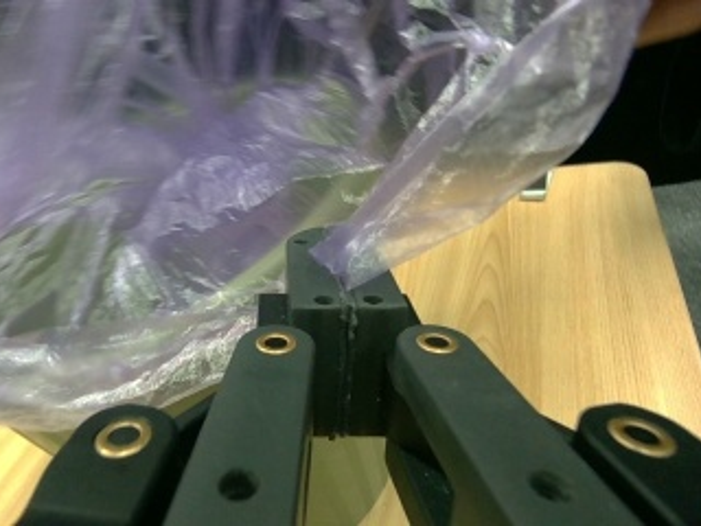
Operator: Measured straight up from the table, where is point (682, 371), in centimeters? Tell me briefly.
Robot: It's 0.0 centimeters up.
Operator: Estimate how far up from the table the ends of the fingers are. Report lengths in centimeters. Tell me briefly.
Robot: The tips are 20.5 centimeters up.
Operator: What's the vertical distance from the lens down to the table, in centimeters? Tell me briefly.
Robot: The camera is at 27.6 centimeters.
